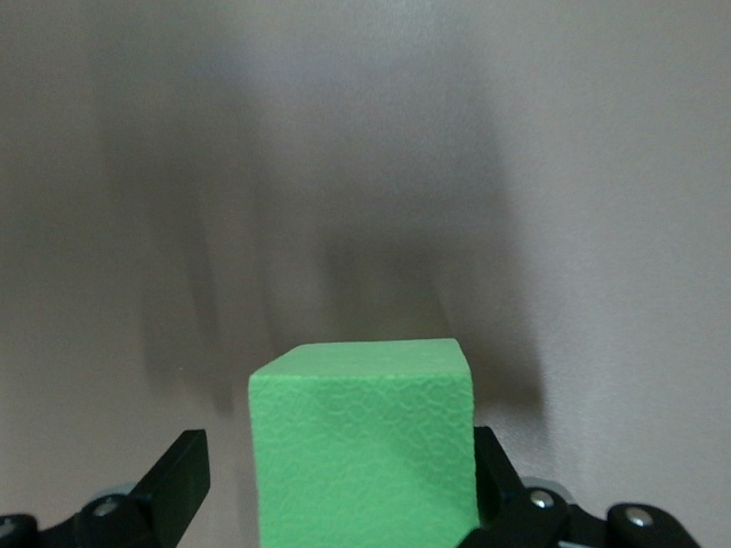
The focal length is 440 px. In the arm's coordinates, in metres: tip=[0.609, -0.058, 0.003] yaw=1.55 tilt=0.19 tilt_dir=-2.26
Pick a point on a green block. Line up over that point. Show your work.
Green block: at (363, 450)
Where the gripper would land: (339, 436)
Gap right in the picture ~ 0.017 m
Gap up in the picture ~ 0.016 m (as if seen from straight overhead; perspective puts the point's pixel below the landing spot)
Picture right, in the arm's axes = (cos(yaw), sin(yaw)) = (cos(1.55), sin(1.55)) = (0.021, 1.000)
Picture up, in the arm's axes = (-sin(yaw), cos(yaw)) = (-1.000, 0.021)
Move = gap right * picture right + gap up * picture up = 0.017 * (0.021, 1.000) + 0.016 * (-1.000, 0.021) = (-0.016, 0.017) m
Target = tip + move = (0.609, -0.058) + (-0.016, 0.017) = (0.593, -0.041) m
Length of the move = sqrt((-0.016)**2 + 0.017**2) = 0.023 m
Lined up to begin with (within 0.02 m)? 0.023 >= 0.02, so no
